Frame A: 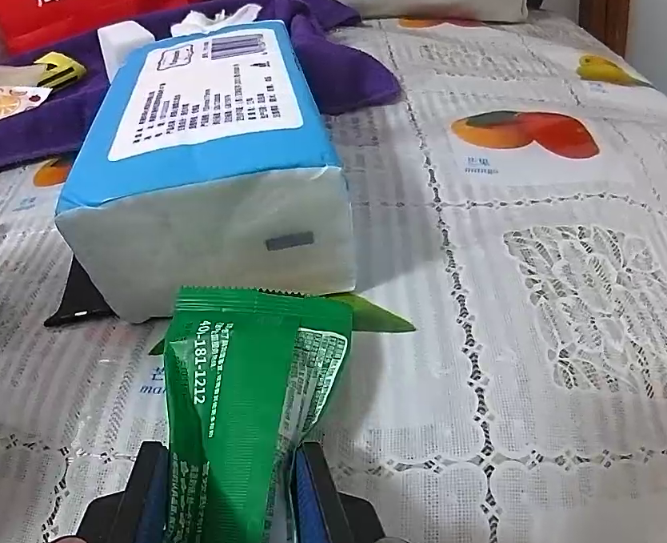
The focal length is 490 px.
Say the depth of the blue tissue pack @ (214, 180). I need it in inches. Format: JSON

{"estimate_in": 5.3}

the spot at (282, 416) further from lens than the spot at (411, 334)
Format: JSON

{"estimate": false}

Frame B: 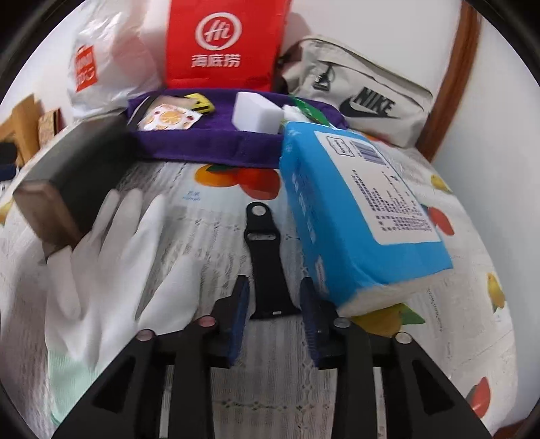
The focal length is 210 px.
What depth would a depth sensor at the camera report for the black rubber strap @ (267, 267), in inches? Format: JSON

{"estimate_in": 5.5}

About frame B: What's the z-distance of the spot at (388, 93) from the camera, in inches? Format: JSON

{"estimate_in": 12.0}

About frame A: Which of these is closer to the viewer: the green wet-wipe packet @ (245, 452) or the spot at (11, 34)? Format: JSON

{"estimate": "green wet-wipe packet @ (245, 452)"}

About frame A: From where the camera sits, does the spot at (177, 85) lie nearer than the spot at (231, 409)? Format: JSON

{"estimate": false}

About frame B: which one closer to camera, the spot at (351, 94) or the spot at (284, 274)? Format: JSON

{"estimate": "spot at (284, 274)"}

